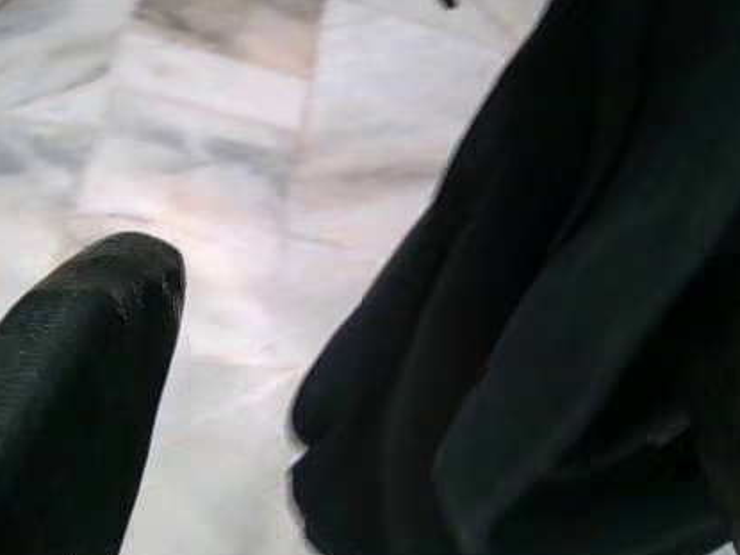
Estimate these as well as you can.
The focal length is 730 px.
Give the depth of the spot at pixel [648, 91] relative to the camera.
It's about 85 millimetres away.

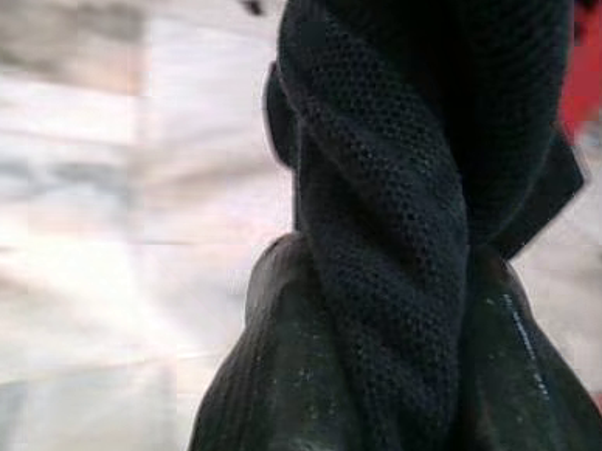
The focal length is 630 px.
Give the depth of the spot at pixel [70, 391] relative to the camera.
It's about 787 millimetres away.

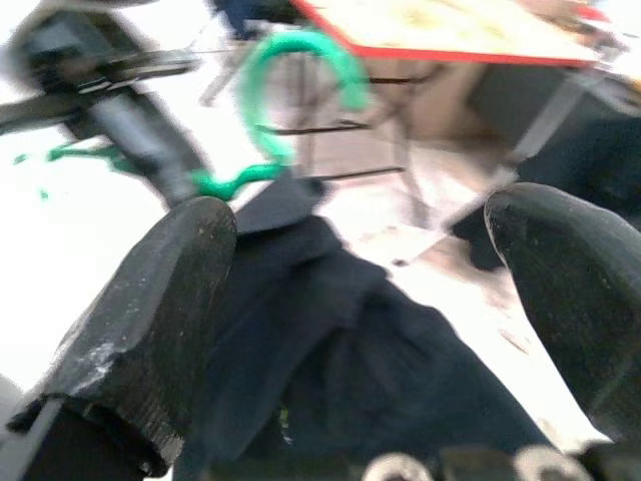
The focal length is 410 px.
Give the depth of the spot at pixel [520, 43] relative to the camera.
It's about 904 millimetres away.

